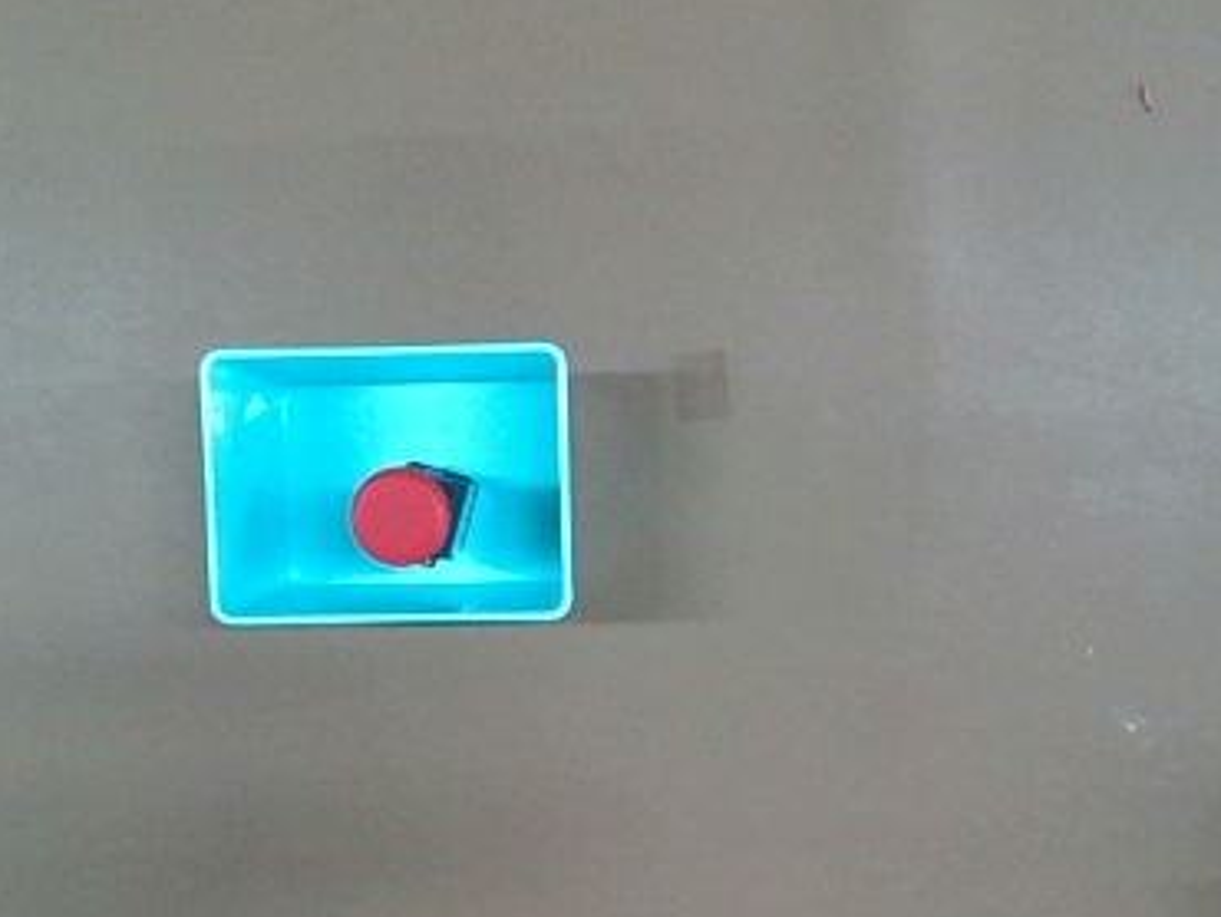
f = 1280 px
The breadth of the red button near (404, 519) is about 1.5 inches.
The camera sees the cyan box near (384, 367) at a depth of 20.6 inches.
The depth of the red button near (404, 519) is 18.4 inches.
